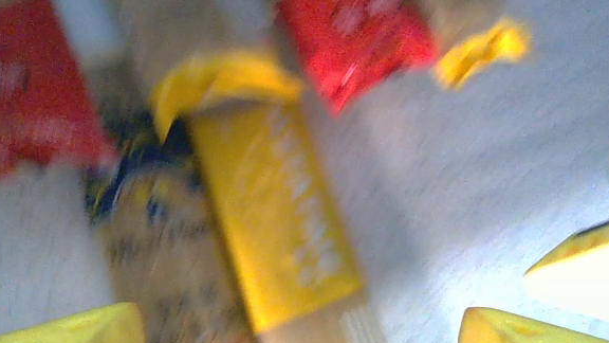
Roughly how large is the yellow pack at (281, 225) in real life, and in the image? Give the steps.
Real size: about 13.9 cm
Endpoints: (242, 108), (310, 311)
Size in pixels = sqrt((310 - 242)^2 + (311 - 108)^2) = 214 px
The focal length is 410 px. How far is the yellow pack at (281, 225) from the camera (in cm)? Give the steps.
Distance = focal length * real size / size in pixels = 410 * 13.9 / 214 = 26.6 cm
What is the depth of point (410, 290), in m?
0.302
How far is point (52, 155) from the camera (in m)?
0.185
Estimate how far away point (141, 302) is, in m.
0.223
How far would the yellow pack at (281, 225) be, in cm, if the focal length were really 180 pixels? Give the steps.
Distance = focal length * real size / size in pixels = 180 * 13.9 / 214 = 11.7 cm
